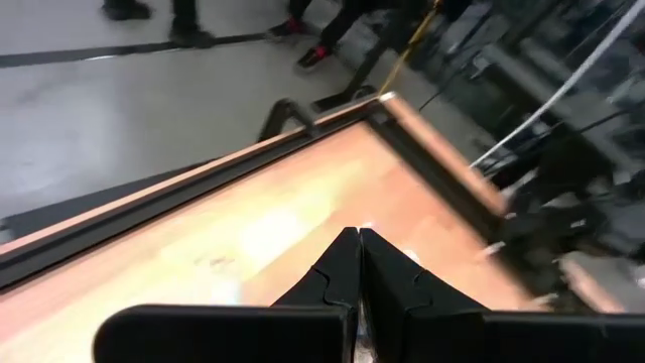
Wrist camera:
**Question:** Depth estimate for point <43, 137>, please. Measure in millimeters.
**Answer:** 1154 mm

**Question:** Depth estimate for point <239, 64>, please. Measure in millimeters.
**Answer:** 1952 mm

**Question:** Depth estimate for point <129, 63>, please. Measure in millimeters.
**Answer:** 1552 mm

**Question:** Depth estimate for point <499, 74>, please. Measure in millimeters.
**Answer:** 842 mm

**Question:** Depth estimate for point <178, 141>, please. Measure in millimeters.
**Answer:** 1411 mm

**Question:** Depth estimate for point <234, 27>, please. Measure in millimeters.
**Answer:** 2171 mm

